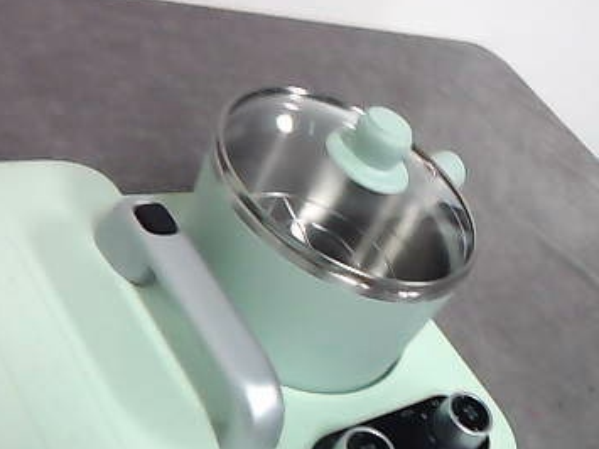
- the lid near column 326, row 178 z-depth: 0.418 metres.
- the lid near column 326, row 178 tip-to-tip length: 0.155 metres.
